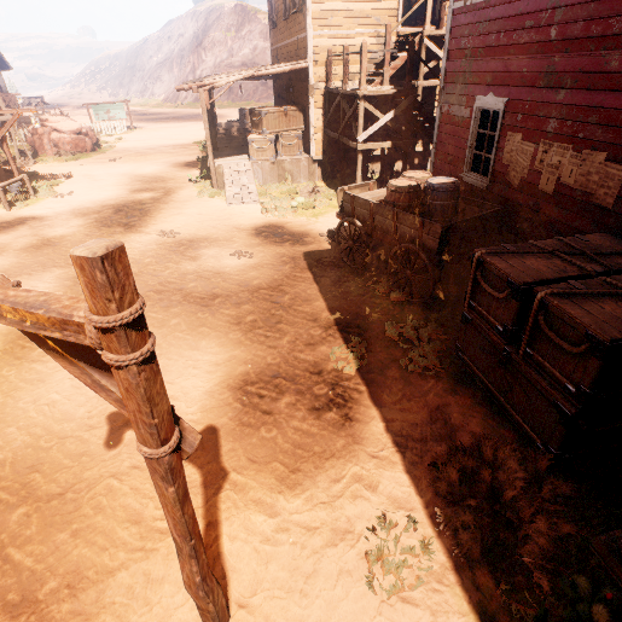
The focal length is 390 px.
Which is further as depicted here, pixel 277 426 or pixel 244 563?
pixel 277 426

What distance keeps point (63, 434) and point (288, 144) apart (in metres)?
12.8

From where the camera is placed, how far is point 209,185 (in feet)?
49.6

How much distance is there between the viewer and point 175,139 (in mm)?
26063

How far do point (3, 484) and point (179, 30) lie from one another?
81.3 meters

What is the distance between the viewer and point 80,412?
5334mm

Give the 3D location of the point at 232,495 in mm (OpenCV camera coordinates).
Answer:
(-854, 1980, 4287)

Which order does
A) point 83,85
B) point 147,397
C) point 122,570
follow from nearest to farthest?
point 147,397
point 122,570
point 83,85

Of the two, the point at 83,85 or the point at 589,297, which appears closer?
the point at 589,297

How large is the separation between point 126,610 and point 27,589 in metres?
0.99

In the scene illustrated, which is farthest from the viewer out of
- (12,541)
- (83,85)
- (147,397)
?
(83,85)

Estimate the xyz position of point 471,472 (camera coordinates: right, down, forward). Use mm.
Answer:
(1660, 1664, 4168)

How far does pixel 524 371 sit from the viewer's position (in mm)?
4644

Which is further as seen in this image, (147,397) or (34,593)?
(34,593)

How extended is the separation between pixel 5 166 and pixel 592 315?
26195mm

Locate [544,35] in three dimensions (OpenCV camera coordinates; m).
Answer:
(3.72, -4.41, 6.00)

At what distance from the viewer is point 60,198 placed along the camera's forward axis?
14.3 metres

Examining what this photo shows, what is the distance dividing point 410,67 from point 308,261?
623 centimetres

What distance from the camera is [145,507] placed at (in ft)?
13.8

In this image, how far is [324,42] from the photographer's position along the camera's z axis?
12698 mm

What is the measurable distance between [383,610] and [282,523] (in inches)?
45.4

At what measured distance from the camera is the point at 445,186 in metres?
7.09

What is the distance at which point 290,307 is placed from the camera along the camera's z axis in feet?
24.5
